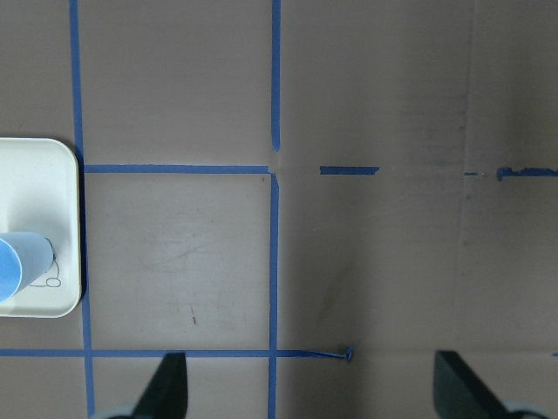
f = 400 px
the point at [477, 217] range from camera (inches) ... 20.3
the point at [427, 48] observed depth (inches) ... 19.3
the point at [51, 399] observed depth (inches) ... 21.0
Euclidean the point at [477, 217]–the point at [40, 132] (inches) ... 21.9
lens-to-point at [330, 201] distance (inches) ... 20.1
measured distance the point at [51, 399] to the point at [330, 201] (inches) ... 17.8
